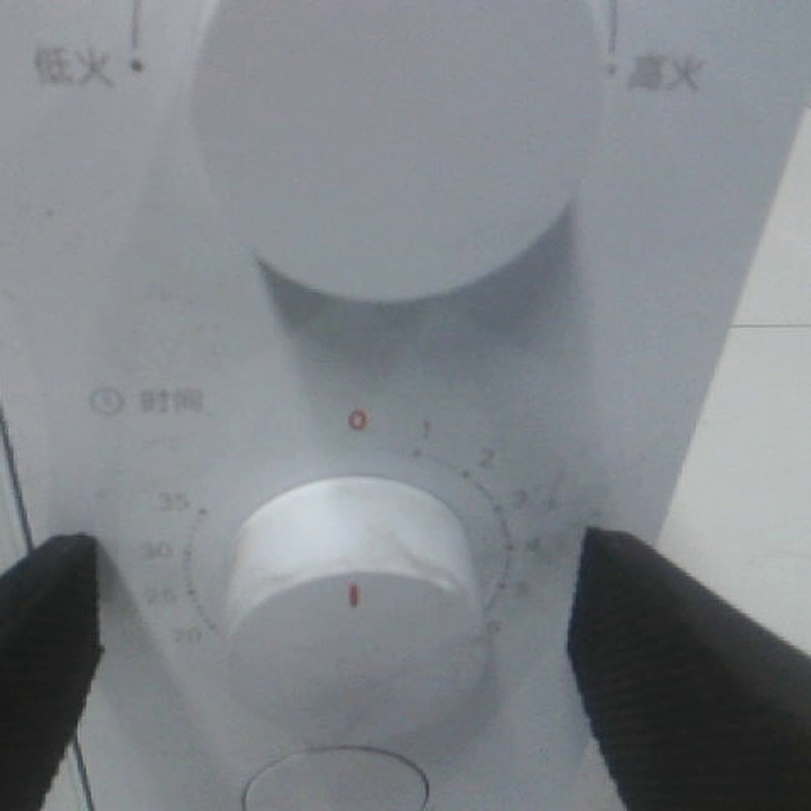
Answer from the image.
Q: Along the gripper frame's vertical axis, how far is the white timer knob at column 359, row 585 from where the gripper points (cm)?
A: Up: 0.9 centimeters.
Q: Under 20 centimeters from my fingertips to the larger white power knob at column 396, row 137?
Options: No | Yes
A: Yes
Q: How far is the rounded button at column 335, row 784 displaced vertically from the end effector's aim, in the end effector frame?
Options: up: 5.7 centimeters | down: 5.7 centimeters
A: down: 5.7 centimeters
Q: How far to the left or right of where the gripper is pointing is the white timer knob at column 359, row 585 (cm)?
A: Right: 0.3 centimeters.
Q: tcp to the rounded button at column 335, row 784 along the approach axis, how far
Options: 2.0 centimeters | 1.0 centimeters
A: 2.0 centimeters
Q: Find the depth of the white timer knob at column 359, row 585.
Options: 2.7 centimeters | 10.7 centimeters | 5.4 centimeters | 1.4 centimeters
A: 10.7 centimeters
